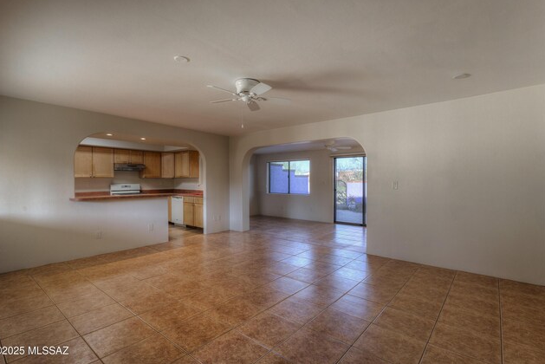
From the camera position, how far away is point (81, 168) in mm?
6047

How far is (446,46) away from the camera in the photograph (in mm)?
2315

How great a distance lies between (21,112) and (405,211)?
6.07 metres

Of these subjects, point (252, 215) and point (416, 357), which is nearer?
point (416, 357)

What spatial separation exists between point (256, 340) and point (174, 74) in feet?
9.15

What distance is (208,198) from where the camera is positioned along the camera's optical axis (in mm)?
6357

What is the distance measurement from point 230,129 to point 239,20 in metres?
4.07

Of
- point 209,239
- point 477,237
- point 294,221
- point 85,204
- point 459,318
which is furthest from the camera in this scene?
point 294,221

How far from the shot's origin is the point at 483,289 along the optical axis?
126 inches

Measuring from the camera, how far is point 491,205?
3626mm

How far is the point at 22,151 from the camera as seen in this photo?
377 centimetres

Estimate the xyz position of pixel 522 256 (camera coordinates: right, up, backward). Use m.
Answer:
(3.28, -0.97, -3.44)

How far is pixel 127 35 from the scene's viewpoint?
6.89 ft

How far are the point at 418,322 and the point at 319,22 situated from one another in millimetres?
2767

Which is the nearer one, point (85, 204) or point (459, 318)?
point (459, 318)

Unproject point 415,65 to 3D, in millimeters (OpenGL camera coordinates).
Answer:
(1464, 1195, -2687)

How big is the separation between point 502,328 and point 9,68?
5496 mm

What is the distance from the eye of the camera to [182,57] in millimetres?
2475

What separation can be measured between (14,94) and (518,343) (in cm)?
633

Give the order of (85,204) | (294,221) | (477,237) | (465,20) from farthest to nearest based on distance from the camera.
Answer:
1. (294,221)
2. (85,204)
3. (477,237)
4. (465,20)

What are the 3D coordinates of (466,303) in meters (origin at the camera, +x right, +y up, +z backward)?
(2.11, -1.33, -2.85)

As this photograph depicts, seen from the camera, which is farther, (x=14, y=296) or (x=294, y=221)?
(x=294, y=221)

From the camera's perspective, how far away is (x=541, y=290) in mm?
3174
